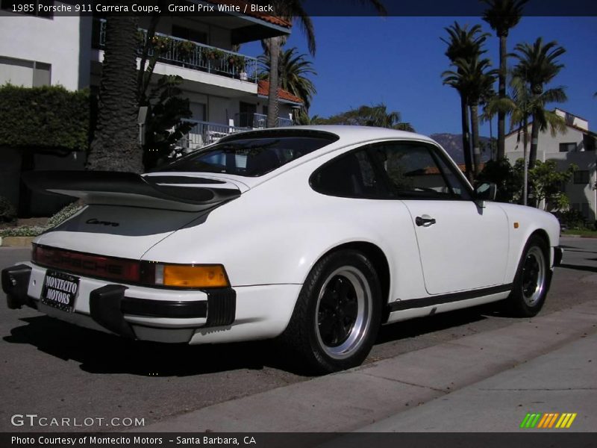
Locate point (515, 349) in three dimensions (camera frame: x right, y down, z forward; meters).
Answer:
(1.70, 0.98, 4.94)

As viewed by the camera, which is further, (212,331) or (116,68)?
(116,68)

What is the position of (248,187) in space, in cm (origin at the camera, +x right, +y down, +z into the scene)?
(-31, -22, 384)

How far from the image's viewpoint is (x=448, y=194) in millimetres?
5156

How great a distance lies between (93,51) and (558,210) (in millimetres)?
39319

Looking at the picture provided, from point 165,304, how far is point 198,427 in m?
0.65

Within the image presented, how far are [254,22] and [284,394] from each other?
24116 millimetres

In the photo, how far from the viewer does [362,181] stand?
4480 mm

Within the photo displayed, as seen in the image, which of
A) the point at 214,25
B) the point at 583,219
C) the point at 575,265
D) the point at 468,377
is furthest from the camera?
the point at 583,219

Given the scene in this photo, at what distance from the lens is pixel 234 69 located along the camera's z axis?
26.1 meters

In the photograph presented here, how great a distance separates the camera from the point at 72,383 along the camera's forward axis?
12.5 ft

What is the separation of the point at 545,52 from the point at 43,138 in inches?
1500

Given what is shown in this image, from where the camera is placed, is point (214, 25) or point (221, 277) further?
point (214, 25)

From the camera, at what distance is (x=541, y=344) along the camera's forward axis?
201 inches

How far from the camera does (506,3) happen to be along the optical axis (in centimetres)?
4116

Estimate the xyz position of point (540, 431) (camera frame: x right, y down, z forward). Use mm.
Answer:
(1213, 1041, 3164)

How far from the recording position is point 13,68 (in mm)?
19000

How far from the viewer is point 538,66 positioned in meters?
45.0

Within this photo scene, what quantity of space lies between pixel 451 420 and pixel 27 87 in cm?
1765

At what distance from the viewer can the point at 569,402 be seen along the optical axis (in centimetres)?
359

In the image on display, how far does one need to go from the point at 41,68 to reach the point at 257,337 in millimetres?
18568

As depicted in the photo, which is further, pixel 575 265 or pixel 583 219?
pixel 583 219

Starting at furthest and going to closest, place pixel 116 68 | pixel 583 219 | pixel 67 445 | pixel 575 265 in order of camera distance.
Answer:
pixel 583 219, pixel 116 68, pixel 575 265, pixel 67 445
